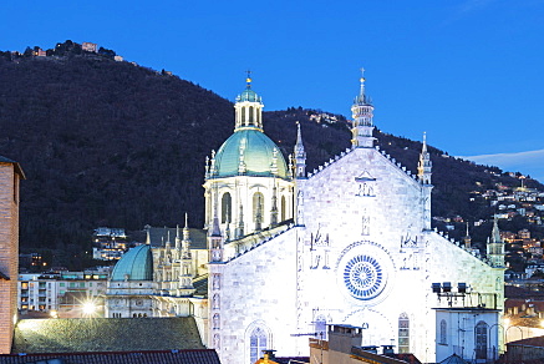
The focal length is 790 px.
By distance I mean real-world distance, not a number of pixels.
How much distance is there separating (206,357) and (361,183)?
27.5m

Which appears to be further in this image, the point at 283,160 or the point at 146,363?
the point at 283,160

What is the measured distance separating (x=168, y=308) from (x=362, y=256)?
21697 millimetres

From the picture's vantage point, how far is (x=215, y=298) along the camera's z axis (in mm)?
48036

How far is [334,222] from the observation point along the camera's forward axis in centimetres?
5139

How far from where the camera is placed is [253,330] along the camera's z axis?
48816 millimetres

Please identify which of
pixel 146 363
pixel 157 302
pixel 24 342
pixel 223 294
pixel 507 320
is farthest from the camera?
pixel 157 302

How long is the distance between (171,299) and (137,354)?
39.9 metres

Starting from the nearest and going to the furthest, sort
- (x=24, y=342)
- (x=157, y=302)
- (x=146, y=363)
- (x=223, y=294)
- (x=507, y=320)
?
(x=146, y=363), (x=24, y=342), (x=223, y=294), (x=507, y=320), (x=157, y=302)

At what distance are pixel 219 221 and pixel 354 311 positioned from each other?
17.4 meters

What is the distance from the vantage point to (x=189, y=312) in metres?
60.5

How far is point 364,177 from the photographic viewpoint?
5192 centimetres

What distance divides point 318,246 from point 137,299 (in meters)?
29.0

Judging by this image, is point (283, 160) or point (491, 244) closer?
point (491, 244)

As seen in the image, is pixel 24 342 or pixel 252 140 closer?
pixel 24 342

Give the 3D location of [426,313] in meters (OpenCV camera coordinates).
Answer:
(10.06, 8.58, 52.09)

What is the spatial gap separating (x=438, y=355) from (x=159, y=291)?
3324 centimetres

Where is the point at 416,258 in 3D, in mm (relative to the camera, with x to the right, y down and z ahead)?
(9480, 5047, 52309)

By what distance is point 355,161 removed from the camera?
51934 millimetres

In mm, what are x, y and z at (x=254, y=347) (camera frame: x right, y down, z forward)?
(-1069, 10085, 48859)

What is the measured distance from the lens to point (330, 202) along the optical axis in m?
51.5

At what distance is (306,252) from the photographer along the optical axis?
165 ft

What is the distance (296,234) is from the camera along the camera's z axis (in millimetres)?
50352
